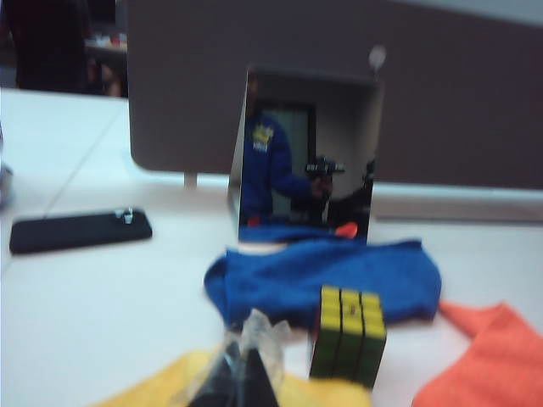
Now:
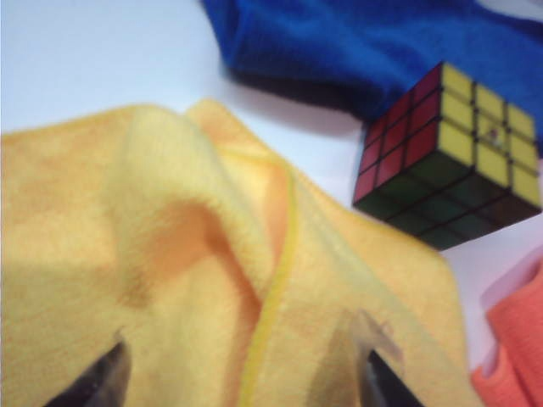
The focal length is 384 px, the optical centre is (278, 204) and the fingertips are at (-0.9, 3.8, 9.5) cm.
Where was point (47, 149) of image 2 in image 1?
[154, 385]
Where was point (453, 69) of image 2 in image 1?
[328, 286]
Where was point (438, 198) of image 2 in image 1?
[341, 353]
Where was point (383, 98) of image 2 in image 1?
[309, 313]
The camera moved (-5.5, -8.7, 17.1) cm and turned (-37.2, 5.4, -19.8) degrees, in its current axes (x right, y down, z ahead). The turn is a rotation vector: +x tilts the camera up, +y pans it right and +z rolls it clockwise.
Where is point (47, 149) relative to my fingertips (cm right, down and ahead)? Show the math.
Match in image 1: (154, 385)
Lens distortion: small
Corrected for the turn = (154, 385) rotated by (37.2, -5.4, 19.8) degrees = (108, 70)
Disparity in y = 70 − 149 = -79 px
Pixels from centre = 70 − 204 = -134 px
Depth = (focal length × move down − pixels from centre × move ahead) / disparity = (384 × (-8.7) − (-134) × 17.1) / (-79) = (-3340.8 − (-2291.4)) / (-79) = -1049.4 / (-79) = 13.3 cm
Right of the camera = (x − centre x) × depth / focal length = (47 − 278) × 13.3 / 384 = -8.0 cm
Down from the camera = (y − centre y) × depth / focal length = (149 − 204) × 13.3 / 384 = -1.9 cm
Offset = (right, down, depth) − fingertips = (-8.0, -1.9, 13.3) − (-0.9, 3.8, 9.5) = (-7.1, -5.7, 3.8) cm
Between the fingers? no
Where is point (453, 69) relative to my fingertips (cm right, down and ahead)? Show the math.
Match in image 1: (328, 286)
Lens distortion: small
Corrected for the turn = (328, 286) rotated by (37.2, -5.4, 19.8) degrees = (307, 36)
Disparity in x = 307 − 453 = -146 px
Pixels from centre = 307 − 278 = 29 px
Depth = (focal length × move right − pixels from centre × move ahead) / disparity = (384 × (-5.5) − 29 × 17.1) / (-146) = (-2112 − 495.9) / (-146) = -2607.9 / (-146) = 17.9 cm
Right of the camera = (x − centre x) × depth / focal length = (453 − 278) × 17.9 / 384 = 8.2 cm
Down from the camera = (y − centre y) × depth / focal length = (69 − 204) × 17.9 / 384 = -6.3 cm
Offset = (right, down, depth) − fingertips = (8.2, -6.3, 17.9) − (-0.9, 3.8, 9.5) = (9.1, -10.1, 8.4) cm
Between the fingers? no
